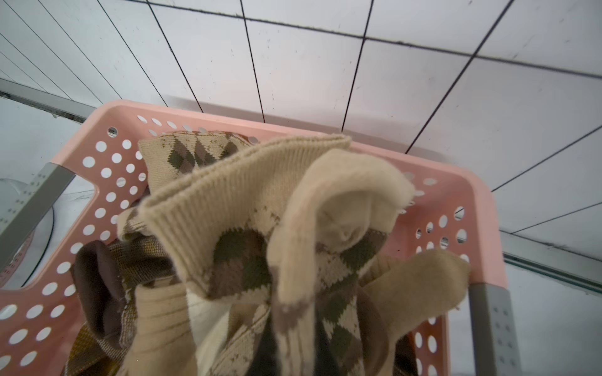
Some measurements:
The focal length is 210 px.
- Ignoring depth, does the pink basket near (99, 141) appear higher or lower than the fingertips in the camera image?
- higher
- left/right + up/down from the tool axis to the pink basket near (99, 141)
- left by 16.8 cm; up by 4.0 cm
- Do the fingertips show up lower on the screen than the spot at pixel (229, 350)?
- no
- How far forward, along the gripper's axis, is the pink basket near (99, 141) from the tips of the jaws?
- 11.5 cm
